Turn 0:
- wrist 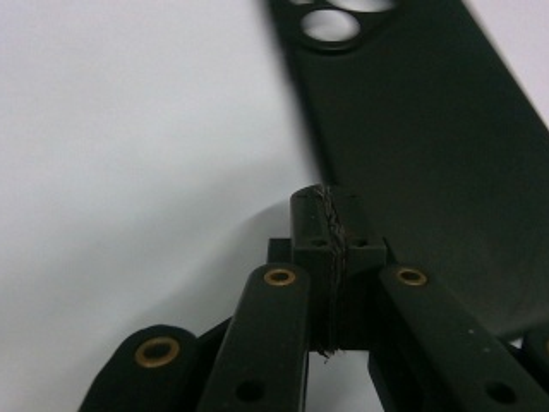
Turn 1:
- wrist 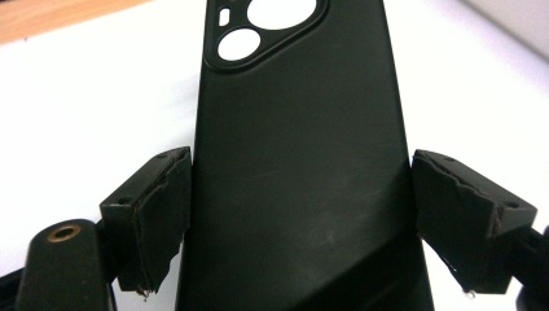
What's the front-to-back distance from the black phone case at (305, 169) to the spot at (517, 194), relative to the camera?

9.5 centimeters

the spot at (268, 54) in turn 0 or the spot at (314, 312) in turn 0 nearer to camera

The spot at (314, 312) in turn 0

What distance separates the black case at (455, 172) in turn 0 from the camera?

11.6 centimeters

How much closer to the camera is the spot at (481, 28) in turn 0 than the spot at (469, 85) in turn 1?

7.5 centimeters

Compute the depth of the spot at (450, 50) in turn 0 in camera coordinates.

13.5 centimeters

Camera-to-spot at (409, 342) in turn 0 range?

5.7 centimeters

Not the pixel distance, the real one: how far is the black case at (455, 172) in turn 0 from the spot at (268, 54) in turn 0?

7.9 centimeters

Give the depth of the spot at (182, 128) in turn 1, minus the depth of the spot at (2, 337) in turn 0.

9.6 centimeters

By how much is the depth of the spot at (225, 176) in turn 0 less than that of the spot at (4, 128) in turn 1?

7.1 centimeters

